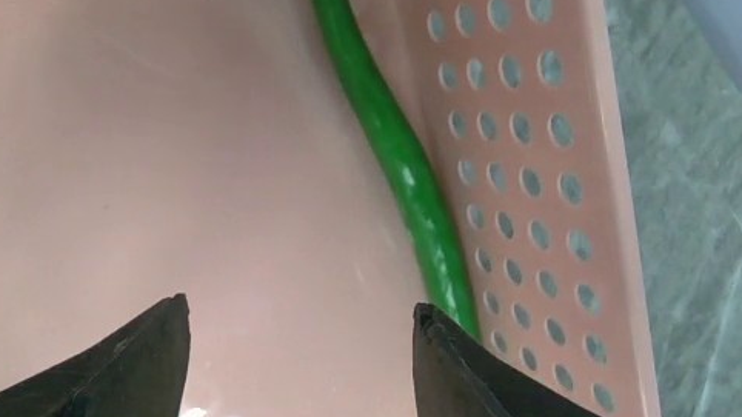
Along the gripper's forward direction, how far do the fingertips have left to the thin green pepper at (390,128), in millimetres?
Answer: 76 millimetres
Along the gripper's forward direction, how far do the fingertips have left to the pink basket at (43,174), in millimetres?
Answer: 53 millimetres
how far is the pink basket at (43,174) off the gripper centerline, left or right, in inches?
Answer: 2.9 inches to the left
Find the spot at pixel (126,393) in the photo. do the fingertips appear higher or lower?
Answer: higher
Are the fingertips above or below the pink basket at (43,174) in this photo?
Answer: below
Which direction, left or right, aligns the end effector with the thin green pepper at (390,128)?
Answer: right
